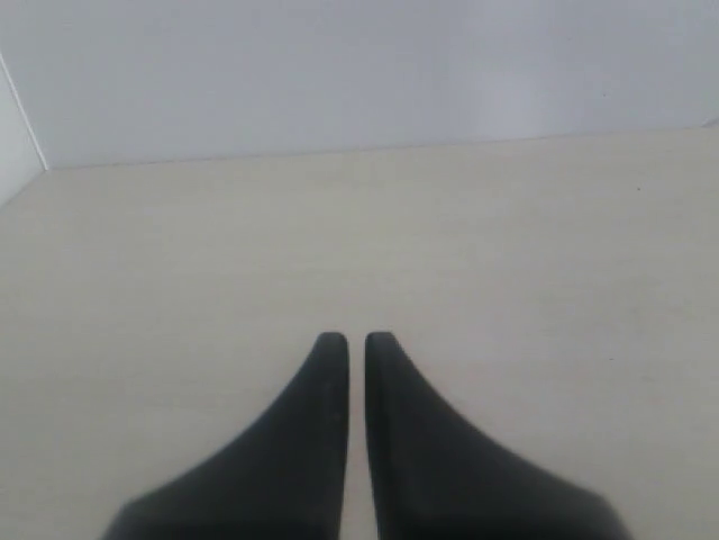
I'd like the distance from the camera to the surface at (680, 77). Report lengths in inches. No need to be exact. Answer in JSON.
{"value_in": 23}
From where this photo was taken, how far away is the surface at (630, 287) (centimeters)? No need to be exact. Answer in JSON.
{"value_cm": 41}
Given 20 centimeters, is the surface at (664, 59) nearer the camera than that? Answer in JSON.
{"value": false}
